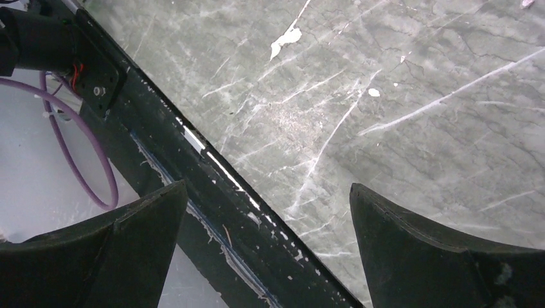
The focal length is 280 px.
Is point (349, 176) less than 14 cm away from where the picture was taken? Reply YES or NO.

NO.

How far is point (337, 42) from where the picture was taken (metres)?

About 0.209 m.

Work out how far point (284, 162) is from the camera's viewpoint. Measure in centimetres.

About 24.5 cm.

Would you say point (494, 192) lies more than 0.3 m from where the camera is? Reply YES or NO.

NO.

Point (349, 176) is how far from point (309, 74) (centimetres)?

About 8.7 cm.

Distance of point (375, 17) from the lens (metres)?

About 0.194 m.

